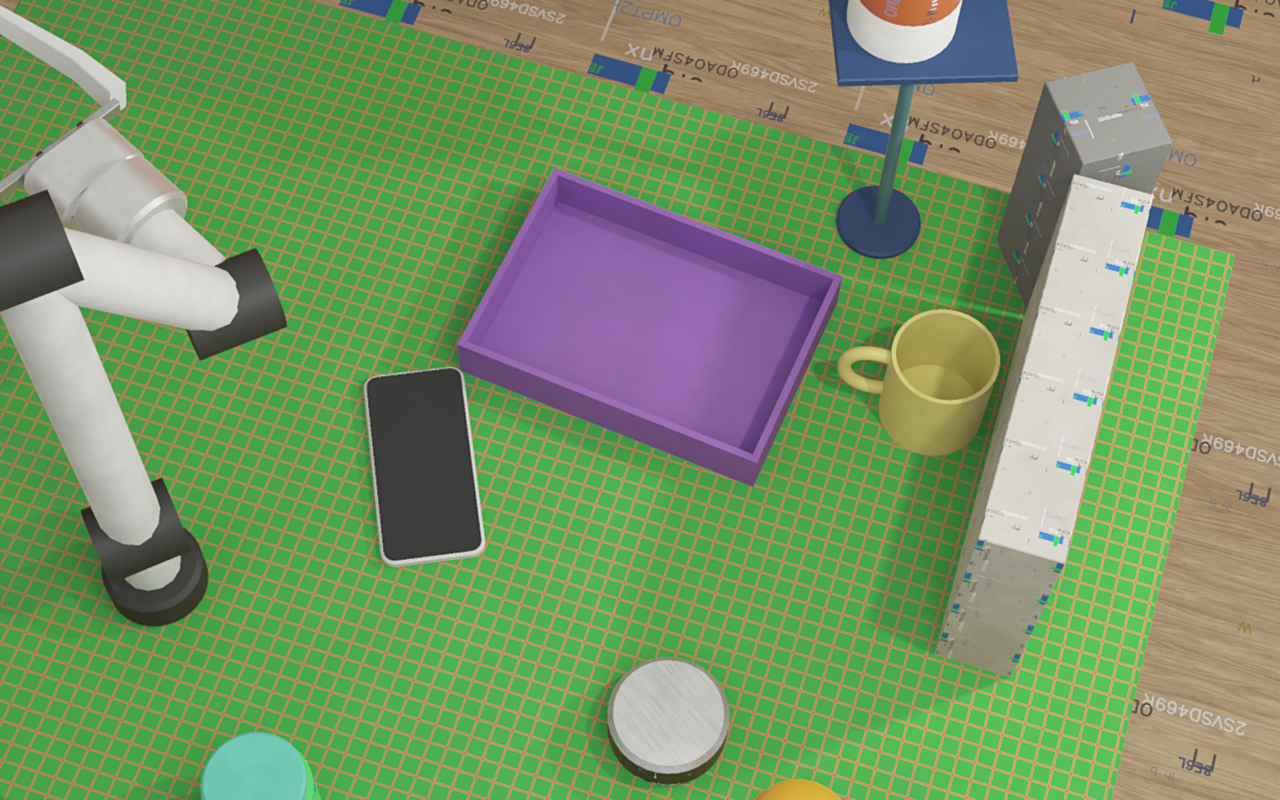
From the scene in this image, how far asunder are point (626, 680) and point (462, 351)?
29.1 cm

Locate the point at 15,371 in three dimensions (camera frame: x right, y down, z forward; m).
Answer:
(-0.478, -0.022, 1.671)

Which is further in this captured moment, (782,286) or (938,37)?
(782,286)

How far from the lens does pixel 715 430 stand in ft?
5.43

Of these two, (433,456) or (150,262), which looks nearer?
(150,262)

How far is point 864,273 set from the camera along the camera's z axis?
5.666ft

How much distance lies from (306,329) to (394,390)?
3.63 inches

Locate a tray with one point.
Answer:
[651,325]

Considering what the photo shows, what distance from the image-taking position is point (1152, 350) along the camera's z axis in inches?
66.90

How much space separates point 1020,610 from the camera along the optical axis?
57.85 inches

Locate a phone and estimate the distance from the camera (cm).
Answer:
(423, 467), 163.0 cm

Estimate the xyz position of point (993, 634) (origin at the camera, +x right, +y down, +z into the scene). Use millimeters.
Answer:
(245, 163, 1516)

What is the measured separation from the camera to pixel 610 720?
4.969 feet

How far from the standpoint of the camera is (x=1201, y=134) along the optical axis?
9.678 ft

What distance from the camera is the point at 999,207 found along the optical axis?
1759 mm

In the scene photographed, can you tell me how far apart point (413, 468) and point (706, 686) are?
28.2 cm

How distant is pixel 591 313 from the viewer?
1701 mm

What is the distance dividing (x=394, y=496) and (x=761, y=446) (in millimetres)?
274

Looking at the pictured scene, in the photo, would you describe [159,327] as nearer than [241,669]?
No
